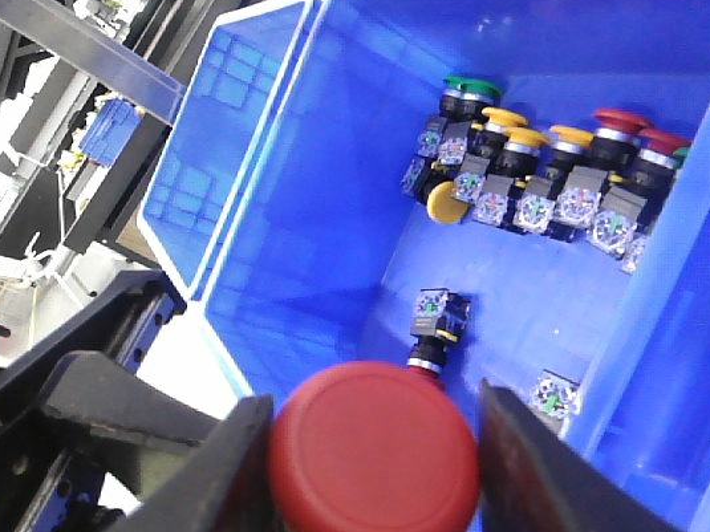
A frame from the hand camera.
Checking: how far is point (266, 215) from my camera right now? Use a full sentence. The camera is separated from point (266, 215) by 0.609 meters.
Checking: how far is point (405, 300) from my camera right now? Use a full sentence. The camera is separated from point (405, 300) by 0.630 meters.
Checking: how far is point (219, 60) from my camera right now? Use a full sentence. The camera is separated from point (219, 60) by 1.053 meters.
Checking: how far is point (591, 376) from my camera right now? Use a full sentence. The camera is separated from point (591, 376) by 0.211 meters.
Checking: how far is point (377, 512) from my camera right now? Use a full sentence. The camera is separated from point (377, 512) by 0.093 meters.
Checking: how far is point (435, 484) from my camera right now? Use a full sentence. The camera is separated from point (435, 484) by 0.098 meters.
